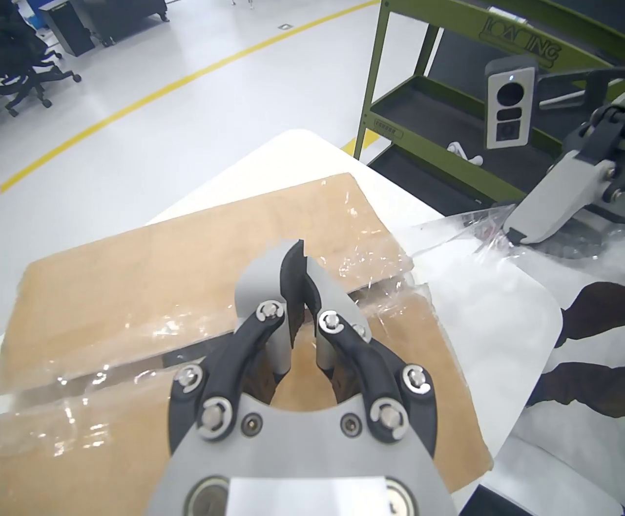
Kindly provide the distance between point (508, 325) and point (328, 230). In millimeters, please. Around 325 millimeters, point to point.
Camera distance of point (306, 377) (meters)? Estimated at 0.150 meters.
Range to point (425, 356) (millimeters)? Somewhere near 152 millimeters.
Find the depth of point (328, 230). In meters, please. The camera is 0.194 meters from point (328, 230).
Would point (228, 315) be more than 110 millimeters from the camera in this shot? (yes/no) Yes.
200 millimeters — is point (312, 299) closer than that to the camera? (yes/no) Yes.
